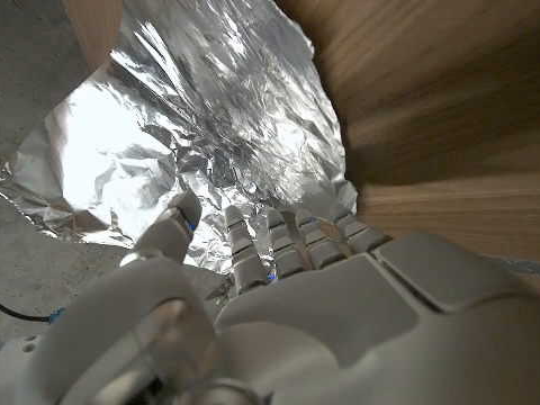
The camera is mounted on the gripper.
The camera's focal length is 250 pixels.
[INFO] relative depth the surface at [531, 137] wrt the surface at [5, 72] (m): -0.513
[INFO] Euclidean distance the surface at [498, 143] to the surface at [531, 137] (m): 0.013
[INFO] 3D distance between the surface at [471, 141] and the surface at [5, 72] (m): 0.998
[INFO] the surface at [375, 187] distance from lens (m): 0.238
